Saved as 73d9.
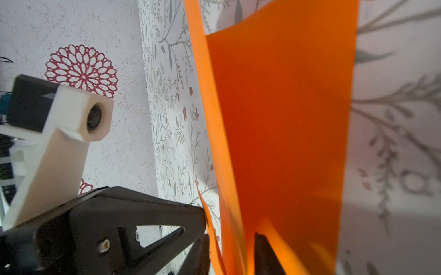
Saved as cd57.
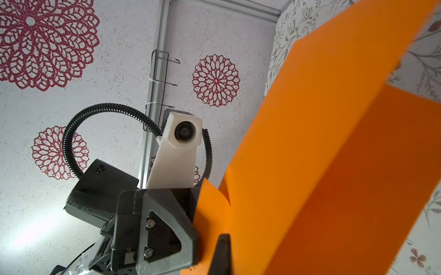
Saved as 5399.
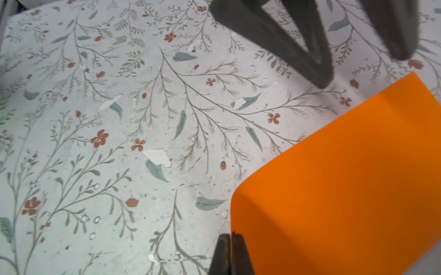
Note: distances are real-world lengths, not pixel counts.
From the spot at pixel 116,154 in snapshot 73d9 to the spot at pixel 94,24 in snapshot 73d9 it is 36.6 centimetres.
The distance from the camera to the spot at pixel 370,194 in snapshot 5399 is 13.8 centimetres.
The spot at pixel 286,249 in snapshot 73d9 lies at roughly 9.1 centimetres from the camera.
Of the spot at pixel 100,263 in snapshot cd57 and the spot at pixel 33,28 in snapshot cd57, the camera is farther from the spot at pixel 33,28 in snapshot cd57.
